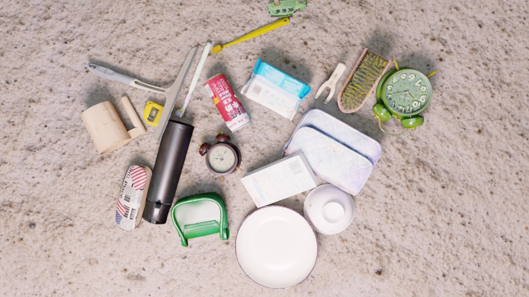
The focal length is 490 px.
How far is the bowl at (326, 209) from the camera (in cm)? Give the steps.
Opposite edges: (303, 209), (354, 209)
Physical span across the line of sight ≈ 11.6 cm
Apparent span = 354 − 303 = 51 px
Depth = focal length × physical span ÷ apparent span = 490 × 11.6 ÷ 51 = 111.5 cm
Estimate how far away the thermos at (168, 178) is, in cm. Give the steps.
Opposite edges: (181, 121), (152, 222)
Physical span across the line of sight ≈ 24.6 cm
Apparent span = √((181 − 152)² + (222 − 121)²) = 105 px
Depth = focal length × physical span ÷ apparent span = 490 × 24.6 ÷ 105 = 114.8 cm
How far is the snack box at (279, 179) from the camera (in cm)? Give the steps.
Opposite edges: (248, 193), (310, 167)
Physical span across the line of sight ≈ 15.2 cm
Apparent span = √((310 − 248)² + (193 − 167)²) = 67 px
Depth = focal length × physical span ÷ apparent span = 490 × 15.2 ÷ 67 = 111.2 cm
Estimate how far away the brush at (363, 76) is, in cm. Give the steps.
Opposite edges: (378, 54), (342, 112)
Physical span across the line of sight ≈ 15.1 cm
Apparent span = √((378 − 342)² + (112 − 54)²) = 68 px
Depth = focal length × physical span ÷ apparent span = 490 × 15.1 ÷ 68 = 108.8 cm
